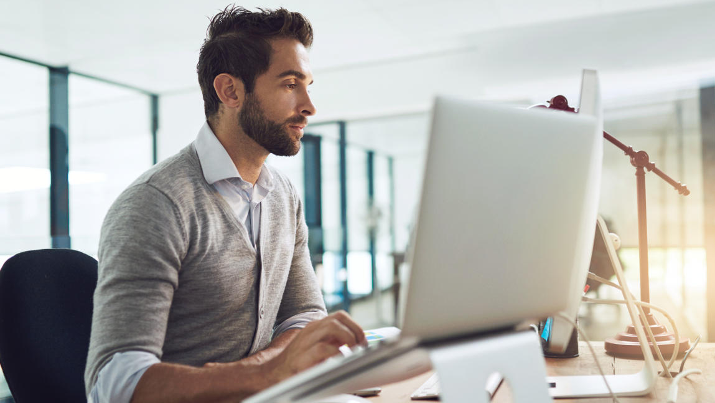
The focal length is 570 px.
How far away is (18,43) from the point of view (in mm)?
2775

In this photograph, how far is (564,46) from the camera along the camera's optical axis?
389 cm

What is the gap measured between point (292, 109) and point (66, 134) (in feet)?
7.56

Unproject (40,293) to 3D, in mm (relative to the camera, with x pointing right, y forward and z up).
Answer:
(-591, 1063, -172)

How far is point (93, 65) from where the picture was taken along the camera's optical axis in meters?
3.63

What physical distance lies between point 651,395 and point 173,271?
855mm

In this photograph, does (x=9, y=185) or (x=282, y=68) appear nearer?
(x=282, y=68)

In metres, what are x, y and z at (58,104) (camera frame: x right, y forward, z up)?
(-1.65, 3.13, 0.53)

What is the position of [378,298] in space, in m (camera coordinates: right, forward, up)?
(0.21, 5.93, -1.01)

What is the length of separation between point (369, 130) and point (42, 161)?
351cm

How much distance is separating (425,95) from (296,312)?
362 cm

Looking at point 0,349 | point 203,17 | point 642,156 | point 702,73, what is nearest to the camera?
point 0,349

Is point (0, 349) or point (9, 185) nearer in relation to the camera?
point (0, 349)

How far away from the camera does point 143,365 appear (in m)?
0.86

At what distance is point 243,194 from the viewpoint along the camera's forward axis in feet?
4.11

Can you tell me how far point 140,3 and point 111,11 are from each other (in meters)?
0.21

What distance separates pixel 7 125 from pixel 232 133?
187 cm

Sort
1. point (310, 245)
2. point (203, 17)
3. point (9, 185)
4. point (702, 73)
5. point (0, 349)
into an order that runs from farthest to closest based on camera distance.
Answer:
point (310, 245) → point (702, 73) → point (203, 17) → point (9, 185) → point (0, 349)

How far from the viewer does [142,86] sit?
180 inches

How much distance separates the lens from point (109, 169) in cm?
393

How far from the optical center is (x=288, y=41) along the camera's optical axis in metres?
1.34

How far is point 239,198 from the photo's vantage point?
1.24 m

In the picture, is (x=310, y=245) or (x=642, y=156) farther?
(x=310, y=245)
